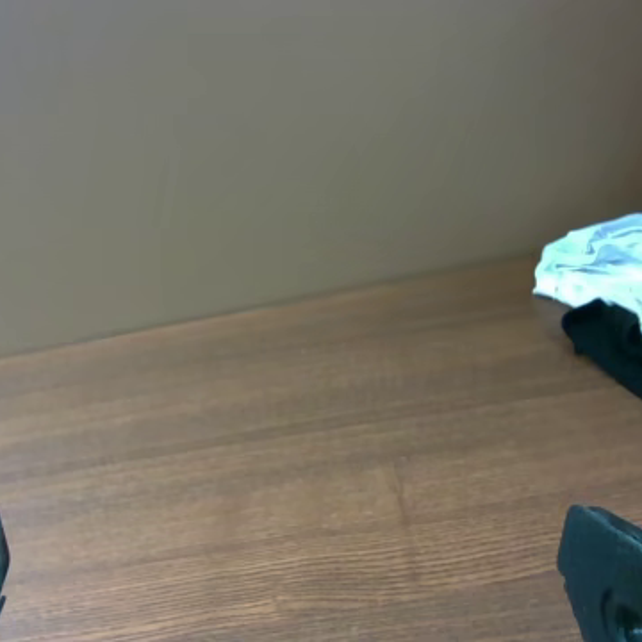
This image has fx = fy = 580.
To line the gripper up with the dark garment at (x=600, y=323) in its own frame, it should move 23.4 cm to the right and 11.8 cm down.
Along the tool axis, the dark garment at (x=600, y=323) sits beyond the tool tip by 33.6 cm.
